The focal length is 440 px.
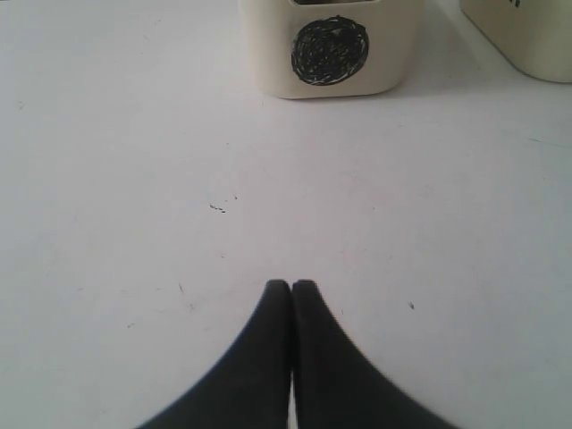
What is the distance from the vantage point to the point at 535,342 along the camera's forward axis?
0.782 feet

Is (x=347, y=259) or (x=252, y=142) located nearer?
(x=347, y=259)

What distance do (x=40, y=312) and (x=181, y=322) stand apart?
86mm

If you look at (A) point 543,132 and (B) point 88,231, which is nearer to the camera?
(B) point 88,231

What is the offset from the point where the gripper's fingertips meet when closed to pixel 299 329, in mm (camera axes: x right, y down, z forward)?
(1, -4, -30)

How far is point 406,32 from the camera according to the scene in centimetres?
38.6

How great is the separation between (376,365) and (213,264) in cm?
11.7

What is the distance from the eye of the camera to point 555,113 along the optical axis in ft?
1.298

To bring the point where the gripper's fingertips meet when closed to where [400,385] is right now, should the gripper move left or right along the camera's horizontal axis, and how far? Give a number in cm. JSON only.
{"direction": "right", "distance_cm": 5.7}

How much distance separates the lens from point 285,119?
1.337 feet

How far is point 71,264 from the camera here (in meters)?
0.289

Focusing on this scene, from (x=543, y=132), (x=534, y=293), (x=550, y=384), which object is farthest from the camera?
(x=543, y=132)

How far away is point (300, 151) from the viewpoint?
1.216ft

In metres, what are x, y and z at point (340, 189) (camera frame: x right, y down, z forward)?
(0.043, -0.004, 0.334)

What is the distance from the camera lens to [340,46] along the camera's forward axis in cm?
38.2

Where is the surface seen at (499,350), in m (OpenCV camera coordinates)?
(0.114, 0.083, 0.236)

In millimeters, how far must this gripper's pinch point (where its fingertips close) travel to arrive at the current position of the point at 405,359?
141

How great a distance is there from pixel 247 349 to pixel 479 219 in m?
0.266

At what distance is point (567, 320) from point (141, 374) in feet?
0.770

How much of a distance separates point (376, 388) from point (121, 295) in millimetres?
233

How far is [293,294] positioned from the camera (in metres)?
0.106

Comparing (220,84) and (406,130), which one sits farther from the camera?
(220,84)

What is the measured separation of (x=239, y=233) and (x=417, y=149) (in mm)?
168

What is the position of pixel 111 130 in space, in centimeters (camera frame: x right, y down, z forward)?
(-15.8, -5.9, 40.5)

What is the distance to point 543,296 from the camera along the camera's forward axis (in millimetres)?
259

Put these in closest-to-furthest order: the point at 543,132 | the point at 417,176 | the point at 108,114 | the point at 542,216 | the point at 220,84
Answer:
the point at 542,216, the point at 417,176, the point at 543,132, the point at 108,114, the point at 220,84

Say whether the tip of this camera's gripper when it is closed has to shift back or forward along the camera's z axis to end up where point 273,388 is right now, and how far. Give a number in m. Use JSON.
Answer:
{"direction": "back", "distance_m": 0.050}
